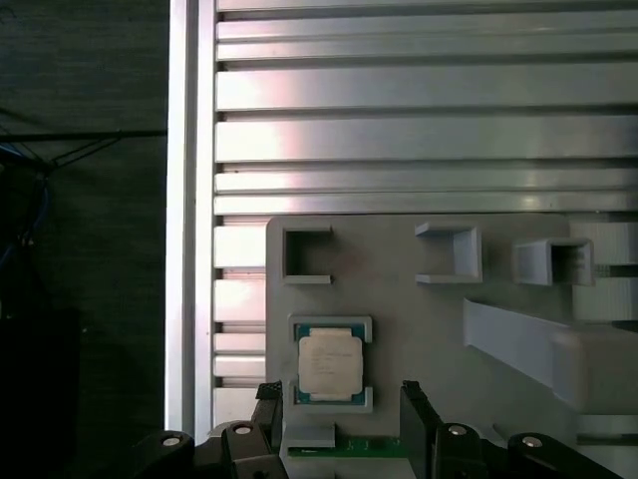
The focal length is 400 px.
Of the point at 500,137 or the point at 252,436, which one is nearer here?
the point at 252,436

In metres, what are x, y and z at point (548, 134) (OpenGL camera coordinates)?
(0.171, 0.081, -0.289)

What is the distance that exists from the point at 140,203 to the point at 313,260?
3.375 feet

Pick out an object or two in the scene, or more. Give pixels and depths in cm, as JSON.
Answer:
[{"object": "cpu", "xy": [329, 364], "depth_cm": 26.6}, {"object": "grey fixture", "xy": [419, 319], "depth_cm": 28.1}, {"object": "table", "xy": [399, 131], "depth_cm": 29.5}]

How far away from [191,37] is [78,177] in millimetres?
1070

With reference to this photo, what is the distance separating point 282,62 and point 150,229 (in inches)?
38.45

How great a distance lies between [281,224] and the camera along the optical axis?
251mm

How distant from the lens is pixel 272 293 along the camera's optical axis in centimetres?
28.6

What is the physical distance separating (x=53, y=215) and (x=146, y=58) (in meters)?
0.551

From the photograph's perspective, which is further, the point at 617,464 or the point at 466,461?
the point at 617,464

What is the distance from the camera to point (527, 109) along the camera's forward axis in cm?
29.3

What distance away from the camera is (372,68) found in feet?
0.978

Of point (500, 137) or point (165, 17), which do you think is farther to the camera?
point (165, 17)

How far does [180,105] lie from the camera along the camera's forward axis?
0.302 metres

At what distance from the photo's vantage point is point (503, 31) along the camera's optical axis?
0.295 metres

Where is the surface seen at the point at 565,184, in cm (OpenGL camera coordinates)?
(18.2, 4.4, -28.7)

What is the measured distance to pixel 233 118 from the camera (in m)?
0.304

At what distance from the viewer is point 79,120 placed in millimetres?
1200
